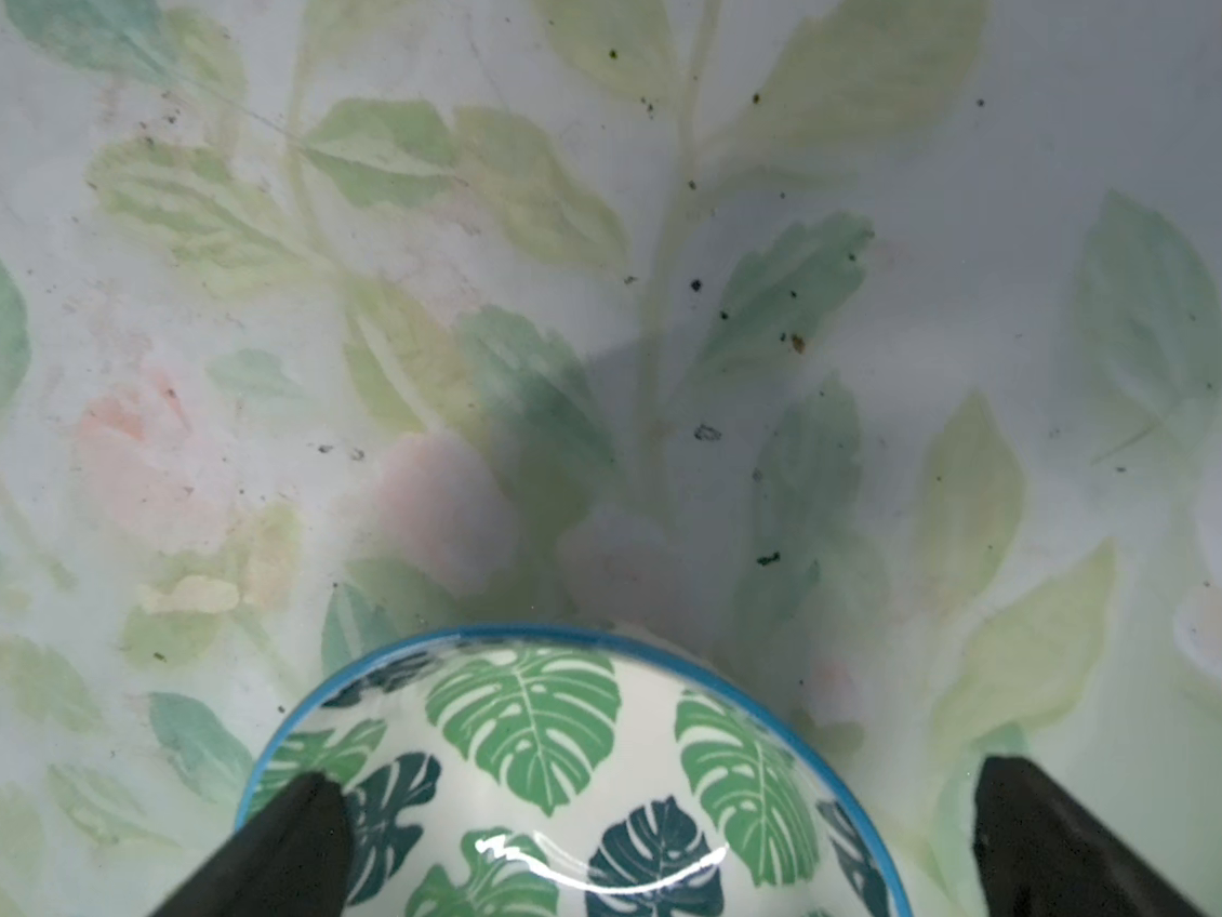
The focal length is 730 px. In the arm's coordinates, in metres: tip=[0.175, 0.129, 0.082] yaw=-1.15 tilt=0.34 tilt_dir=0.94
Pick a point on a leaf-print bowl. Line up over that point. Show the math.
Leaf-print bowl: at (607, 838)
Going straight down, the gripper lands at: (703, 555)
Error right in the image ≈ -0.021 m
Error up in the image ≈ -0.064 m
Image right, in the arm's axes = (cos(yaw), sin(yaw)) = (cos(-1.15), sin(-1.15)) = (0.408, -0.913)
Image up, in the arm's axes = (-sin(yaw), cos(yaw)) = (0.913, 0.408)
Move = error right * image right + error up * image up = -0.021 * (0.408, -0.913) + (-0.064) * (0.913, 0.408) = (-0.067, -0.007) m
New position = tip + move = (0.175, 0.129) + (-0.067, -0.007) = (0.108, 0.122) m
Distance to move = sqrt((-0.067)^2 + (-0.007)^2) = 0.067 m
Lined up to begin with (within 0.02 m)? 0.067 >= 0.02, so no
